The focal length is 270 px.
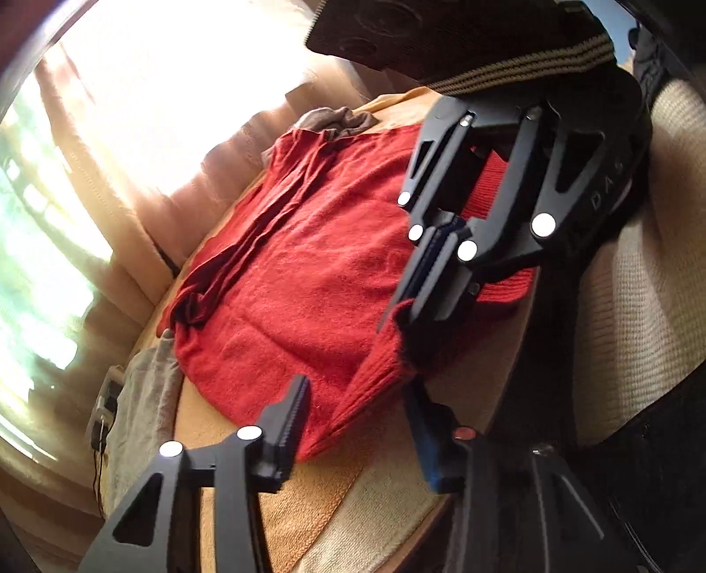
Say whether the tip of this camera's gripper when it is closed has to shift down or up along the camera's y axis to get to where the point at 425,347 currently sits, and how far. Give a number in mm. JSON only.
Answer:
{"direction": "up", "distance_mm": 21}

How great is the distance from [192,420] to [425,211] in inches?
11.22

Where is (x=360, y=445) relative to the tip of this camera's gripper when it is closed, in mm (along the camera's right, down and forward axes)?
(2, 41, 10)

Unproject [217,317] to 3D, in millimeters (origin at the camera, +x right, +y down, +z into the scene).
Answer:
(-165, 7, 292)

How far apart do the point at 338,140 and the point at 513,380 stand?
454 millimetres

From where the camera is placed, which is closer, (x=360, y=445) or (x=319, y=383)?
(x=360, y=445)

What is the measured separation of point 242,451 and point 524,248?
0.099m

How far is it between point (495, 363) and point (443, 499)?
7.5 cm

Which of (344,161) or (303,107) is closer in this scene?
(344,161)

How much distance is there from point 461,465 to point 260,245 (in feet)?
1.093

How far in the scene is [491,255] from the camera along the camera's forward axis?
0.243 ft

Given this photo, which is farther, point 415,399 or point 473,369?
point 473,369

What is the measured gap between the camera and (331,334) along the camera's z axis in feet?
0.593

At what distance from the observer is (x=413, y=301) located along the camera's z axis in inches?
3.92

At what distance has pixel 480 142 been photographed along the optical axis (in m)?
0.091

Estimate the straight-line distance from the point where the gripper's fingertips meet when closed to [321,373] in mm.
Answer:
48

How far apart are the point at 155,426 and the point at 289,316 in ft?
0.746

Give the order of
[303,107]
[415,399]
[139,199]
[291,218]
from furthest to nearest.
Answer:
[303,107] > [139,199] > [291,218] > [415,399]

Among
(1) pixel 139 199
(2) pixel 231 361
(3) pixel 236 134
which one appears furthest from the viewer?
(3) pixel 236 134

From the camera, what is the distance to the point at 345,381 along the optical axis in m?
0.161

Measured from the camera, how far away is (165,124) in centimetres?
40.7

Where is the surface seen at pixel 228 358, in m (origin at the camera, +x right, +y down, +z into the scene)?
(-0.124, 0.046, 0.238)

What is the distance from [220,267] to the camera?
0.331m

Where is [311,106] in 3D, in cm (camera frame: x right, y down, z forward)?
(-14.9, -66.7, 69.1)

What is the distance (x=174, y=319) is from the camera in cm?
29.6

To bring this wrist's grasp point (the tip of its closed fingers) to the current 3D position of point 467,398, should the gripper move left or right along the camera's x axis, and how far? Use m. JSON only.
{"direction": "right", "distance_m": 0.057}

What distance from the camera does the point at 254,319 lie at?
24.2cm
